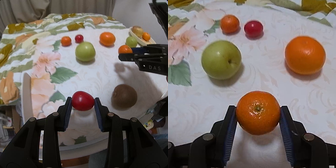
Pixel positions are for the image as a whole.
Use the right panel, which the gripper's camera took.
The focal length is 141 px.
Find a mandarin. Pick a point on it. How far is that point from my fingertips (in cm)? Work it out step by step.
Where the fingertips would meet: at (258, 113), depth ≈ 12.9 cm
Mandarin: at (258, 112), depth ≈ 10.0 cm
Forward = object depth - fingertip depth = 10.0 - 12.9 = -2.9 cm
Right of the fingertips ≈ 0.0 cm
Down from the fingertips ≈ -0.9 cm
Straight-line distance = sqrt(forward^2 + right^2 + down^2) = sqrt((-2.9)^2 + 0.0^2 + (-0.9)^2) = 3.0 cm
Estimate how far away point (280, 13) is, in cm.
28.4
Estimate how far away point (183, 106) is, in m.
0.180
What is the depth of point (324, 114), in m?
0.165
